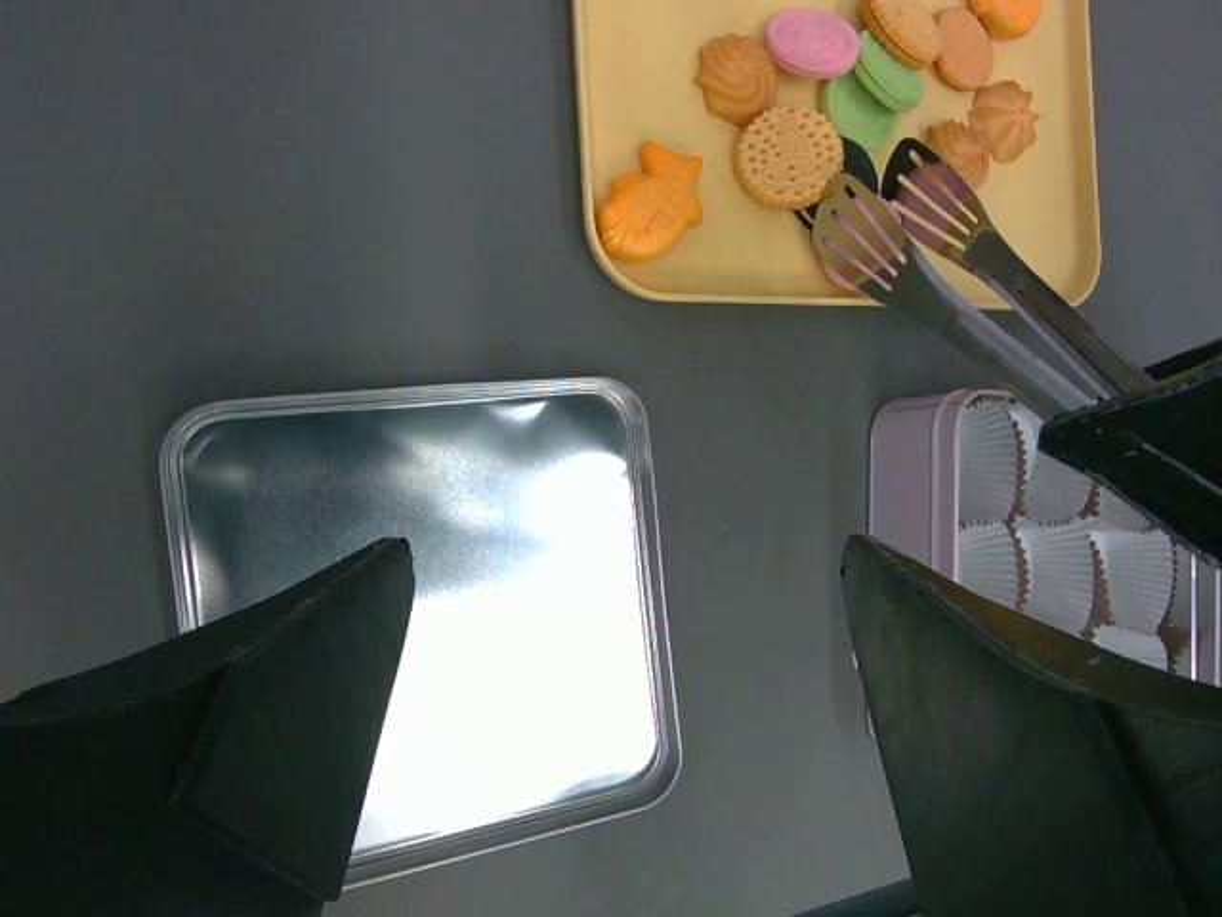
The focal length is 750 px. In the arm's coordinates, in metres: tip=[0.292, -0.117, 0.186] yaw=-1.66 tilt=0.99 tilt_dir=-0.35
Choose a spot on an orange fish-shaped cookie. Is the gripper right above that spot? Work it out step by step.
Orange fish-shaped cookie: pixel (652, 205)
Where the gripper would land: (479, 533)
Error right in the image ~ 0.066 m
Error up in the image ~ 0.138 m
Image right, in the arm's axes = (cos(yaw), sin(yaw)) = (cos(-1.66), sin(-1.66)) = (-0.089, -0.996)
Image up, in the arm's axes = (-sin(yaw), cos(yaw)) = (0.996, -0.089)
Move = error right * image right + error up * image up = 0.066 * (-0.089, -0.996) + 0.138 * (0.996, -0.089) = (0.132, -0.078) m
Goal = tip + move = (0.292, -0.117) + (0.132, -0.078) = (0.424, -0.195) m
Length of the move = sqrt(0.132**2 + (-0.078)**2) = 0.153 m
Lined up (within 0.02 m)? 0.153 >= 0.02, so no
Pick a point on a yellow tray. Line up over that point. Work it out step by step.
Yellow tray: pixel (749, 253)
Where the gripper would land: (479, 533)
Error right in the image ~ 0.124 m
Error up in the image ~ 0.131 m
Image right, in the arm's axes = (cos(yaw), sin(yaw)) = (cos(-1.66), sin(-1.66)) = (-0.089, -0.996)
Image up, in the arm's axes = (-sin(yaw), cos(yaw)) = (0.996, -0.089)
Move = error right * image right + error up * image up = 0.124 * (-0.089, -0.996) + 0.131 * (0.996, -0.089) = (0.119, -0.135) m
Goal = tip + move = (0.292, -0.117) + (0.119, -0.135) = (0.411, -0.252) m
Length of the move = sqrt(0.119**2 + (-0.135)**2) = 0.180 m
Lined up already (within 0.02 m)? 0.180 >= 0.02, so no
